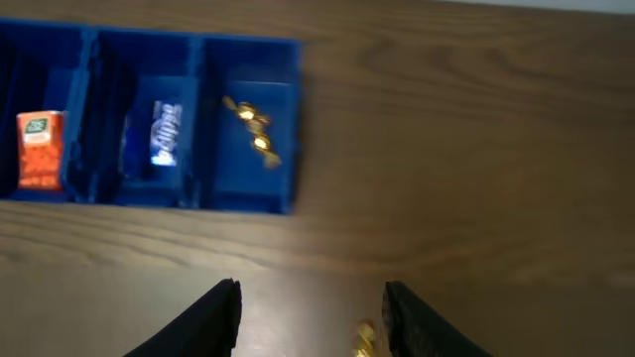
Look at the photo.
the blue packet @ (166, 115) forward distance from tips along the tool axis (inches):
10
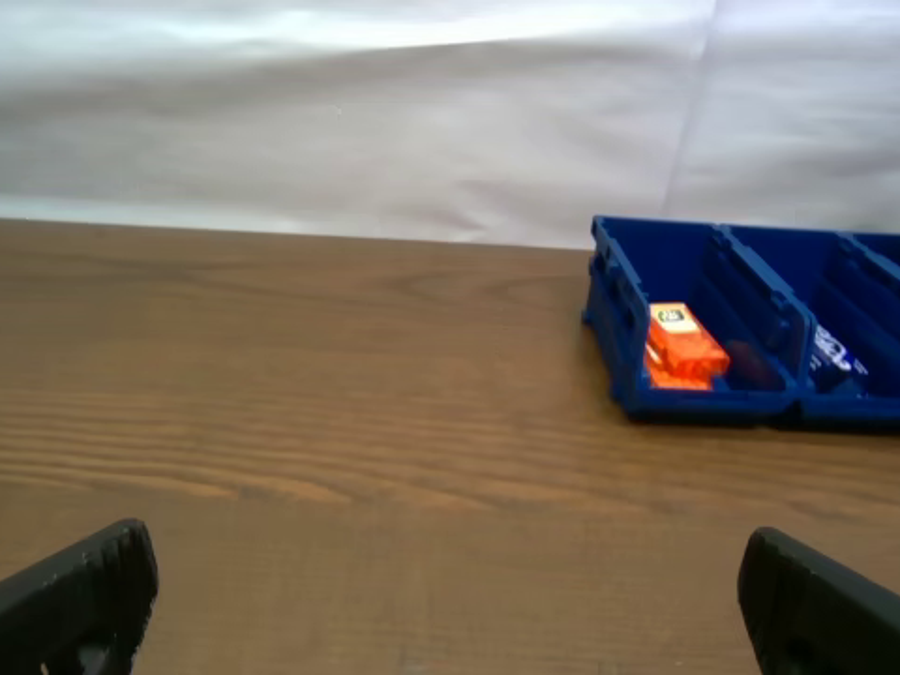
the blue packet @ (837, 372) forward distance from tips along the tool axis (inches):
11
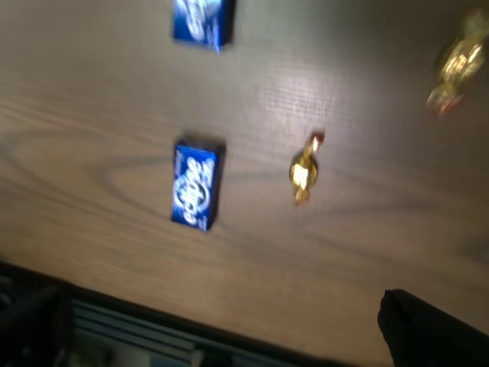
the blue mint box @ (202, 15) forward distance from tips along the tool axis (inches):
7
